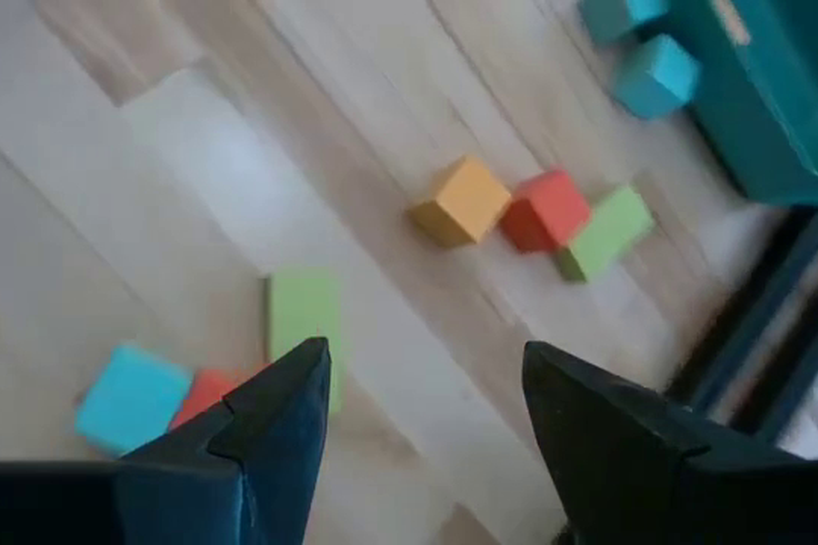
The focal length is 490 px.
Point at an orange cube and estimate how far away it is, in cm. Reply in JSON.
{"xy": [464, 200], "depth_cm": 22.1}
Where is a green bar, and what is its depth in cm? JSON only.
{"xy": [302, 321], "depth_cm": 21.6}
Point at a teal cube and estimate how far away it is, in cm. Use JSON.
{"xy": [124, 397], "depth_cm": 17.1}
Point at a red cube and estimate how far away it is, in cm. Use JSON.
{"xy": [544, 211], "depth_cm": 23.4}
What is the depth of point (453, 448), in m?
0.242
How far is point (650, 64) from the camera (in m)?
0.268
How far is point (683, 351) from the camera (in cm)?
29.5
